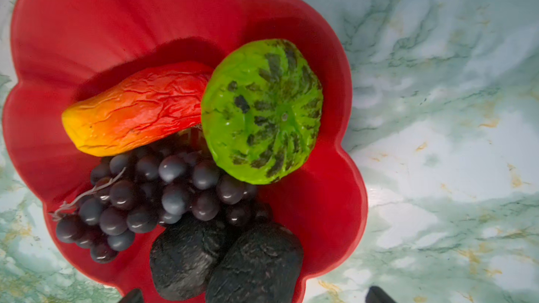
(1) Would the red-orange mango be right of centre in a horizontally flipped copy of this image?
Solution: Yes
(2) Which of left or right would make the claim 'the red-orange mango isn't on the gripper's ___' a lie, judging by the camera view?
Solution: Left
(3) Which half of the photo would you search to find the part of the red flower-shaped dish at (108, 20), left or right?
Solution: Left
